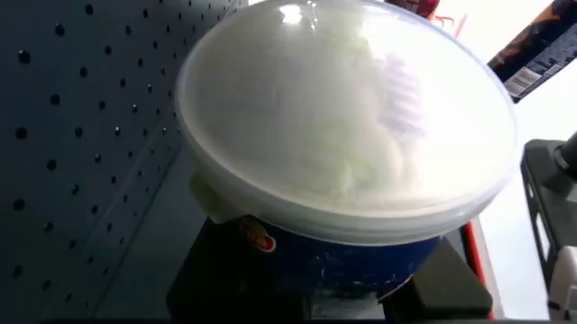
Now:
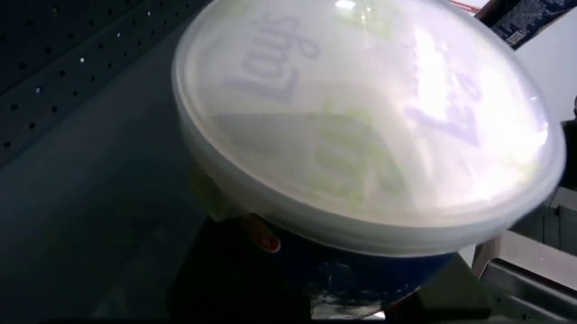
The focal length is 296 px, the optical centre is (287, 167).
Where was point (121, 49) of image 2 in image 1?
[159, 178]
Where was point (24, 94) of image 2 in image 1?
[84, 285]
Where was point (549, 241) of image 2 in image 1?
out of view
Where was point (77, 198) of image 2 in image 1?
out of view
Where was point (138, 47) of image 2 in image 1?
[174, 168]
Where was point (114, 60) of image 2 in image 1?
[155, 194]
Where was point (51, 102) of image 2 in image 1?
[110, 277]
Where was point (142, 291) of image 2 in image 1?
out of view
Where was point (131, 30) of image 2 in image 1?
[164, 153]
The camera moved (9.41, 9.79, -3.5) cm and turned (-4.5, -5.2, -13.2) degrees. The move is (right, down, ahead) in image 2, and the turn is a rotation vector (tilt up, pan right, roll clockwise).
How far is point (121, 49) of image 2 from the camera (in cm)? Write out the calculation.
Match in image 1: (159, 178)
Lens distortion: small
Without the rotation = (159, 178) rotated by (4.5, 5.2, 13.2) degrees = (193, 129)
Parallax in y = 129 - 49 = 80 px
Pixels from centre = 129 - 167 = -38 px
Depth = (focal length · move down - pixels from centre · move ahead) / parallax = (296 · 9.79 - (-38) · (-3.5)) / 80 = (2897.84 - 133) / 80 = 2764.84 / 80 = 34.6 cm
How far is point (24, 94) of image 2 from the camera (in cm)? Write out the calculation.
Match in image 1: (84, 285)
Lens distortion: small
Without the rotation = (84, 285) rotated by (4.5, 5.2, 13.2) degrees = (108, 211)
Parallax in y = 211 - 94 = 117 px
Pixels from centre = 211 - 167 = 44 px
Depth = (focal length · move down - pixels from centre · move ahead) / parallax = (296 · 9.79 - 44 · (-3.5)) / 117 = (2897.84 - (-154)) / 117 = 3051.84 / 117 = 26.1 cm
